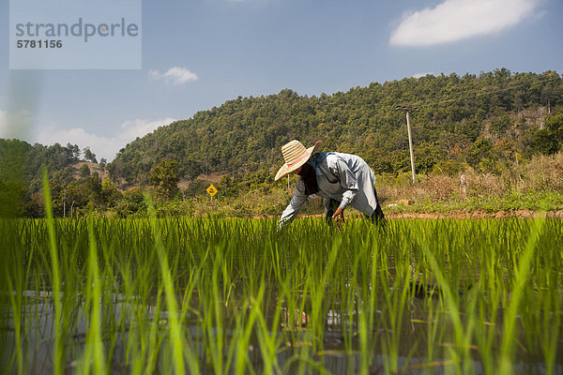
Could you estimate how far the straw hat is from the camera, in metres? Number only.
2.69
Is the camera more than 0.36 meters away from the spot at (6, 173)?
yes
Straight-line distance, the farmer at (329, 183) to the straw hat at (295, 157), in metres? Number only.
0.39
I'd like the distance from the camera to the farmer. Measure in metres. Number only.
2.93
